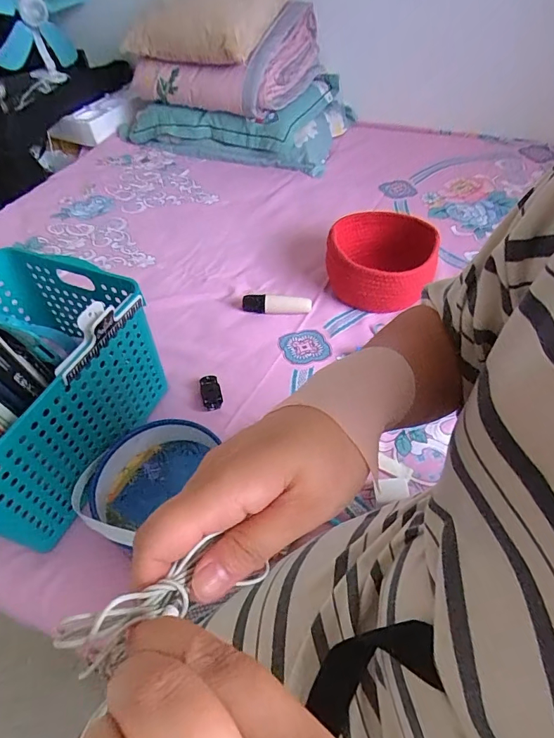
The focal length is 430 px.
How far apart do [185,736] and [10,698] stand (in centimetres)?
111.8

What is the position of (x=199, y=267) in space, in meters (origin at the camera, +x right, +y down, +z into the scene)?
(-0.169, -0.222, 0.929)

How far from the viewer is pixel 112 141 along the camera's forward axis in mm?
1333

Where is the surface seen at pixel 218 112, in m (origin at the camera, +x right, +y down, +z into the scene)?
(-0.162, -0.710, 1.178)

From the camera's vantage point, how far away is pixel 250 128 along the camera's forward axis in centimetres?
116.9

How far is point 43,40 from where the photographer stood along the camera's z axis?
129.1 centimetres

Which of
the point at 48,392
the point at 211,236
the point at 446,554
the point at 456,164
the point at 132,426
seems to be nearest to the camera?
the point at 446,554

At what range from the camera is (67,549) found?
547 millimetres

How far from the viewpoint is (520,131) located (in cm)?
179.4

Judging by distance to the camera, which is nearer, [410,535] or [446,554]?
[446,554]

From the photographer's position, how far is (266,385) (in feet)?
2.367

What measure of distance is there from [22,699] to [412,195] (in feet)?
4.668

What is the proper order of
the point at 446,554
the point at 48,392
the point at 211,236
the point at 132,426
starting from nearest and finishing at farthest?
the point at 446,554, the point at 48,392, the point at 132,426, the point at 211,236

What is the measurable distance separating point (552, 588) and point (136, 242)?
1006 millimetres

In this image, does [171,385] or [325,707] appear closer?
[325,707]

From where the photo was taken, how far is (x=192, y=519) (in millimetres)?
176

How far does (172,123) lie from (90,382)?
40.99 inches

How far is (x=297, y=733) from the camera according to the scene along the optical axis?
105mm

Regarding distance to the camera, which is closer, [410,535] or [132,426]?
[410,535]

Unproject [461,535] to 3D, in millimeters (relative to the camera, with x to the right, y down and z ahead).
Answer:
(127, 115, 292)

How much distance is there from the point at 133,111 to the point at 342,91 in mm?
645

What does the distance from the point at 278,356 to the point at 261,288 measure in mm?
197

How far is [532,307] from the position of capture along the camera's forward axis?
9.89 inches
